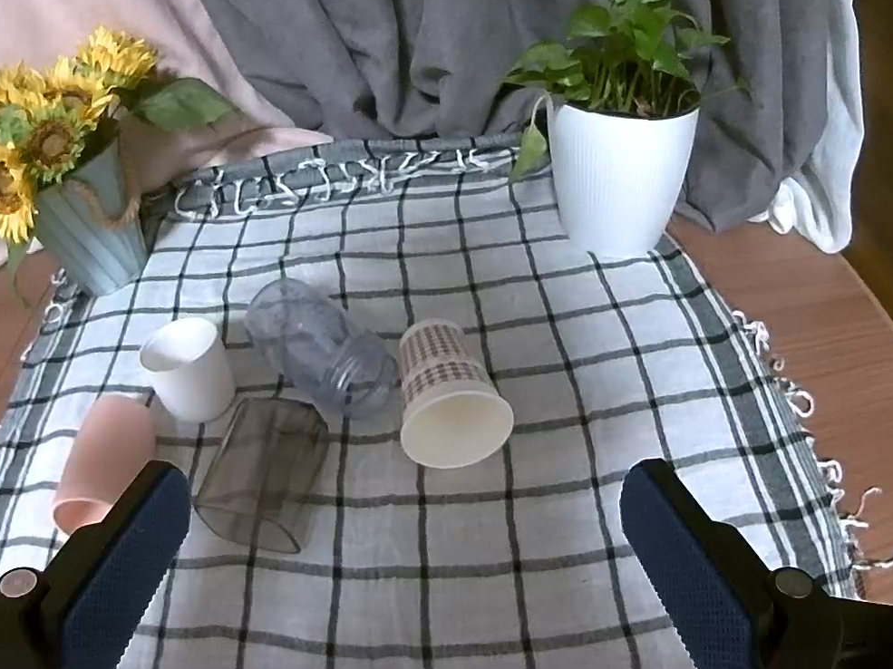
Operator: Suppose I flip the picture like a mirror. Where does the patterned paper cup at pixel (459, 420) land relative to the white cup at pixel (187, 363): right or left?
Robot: Left
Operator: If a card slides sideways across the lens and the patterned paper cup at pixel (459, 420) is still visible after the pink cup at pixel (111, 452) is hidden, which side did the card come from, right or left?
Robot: Left
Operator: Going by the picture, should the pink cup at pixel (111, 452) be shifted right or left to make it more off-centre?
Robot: Left
